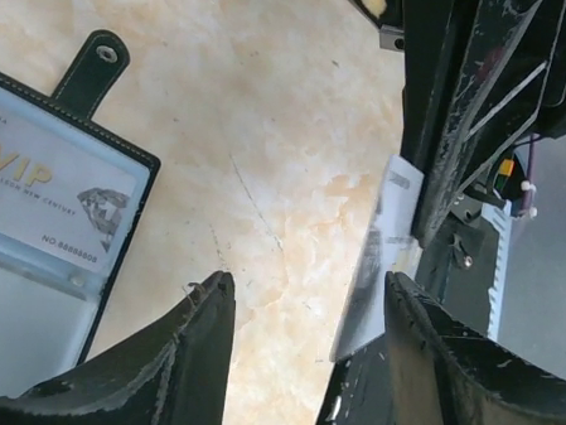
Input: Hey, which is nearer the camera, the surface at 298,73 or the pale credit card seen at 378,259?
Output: pale credit card seen at 378,259
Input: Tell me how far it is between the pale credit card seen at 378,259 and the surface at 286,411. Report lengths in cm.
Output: 16.3
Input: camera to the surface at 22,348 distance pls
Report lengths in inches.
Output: 8.7
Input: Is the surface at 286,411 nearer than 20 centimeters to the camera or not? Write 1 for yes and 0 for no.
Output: 0
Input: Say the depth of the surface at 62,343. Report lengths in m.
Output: 0.230
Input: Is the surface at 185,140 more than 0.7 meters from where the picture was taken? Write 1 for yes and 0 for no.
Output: 0
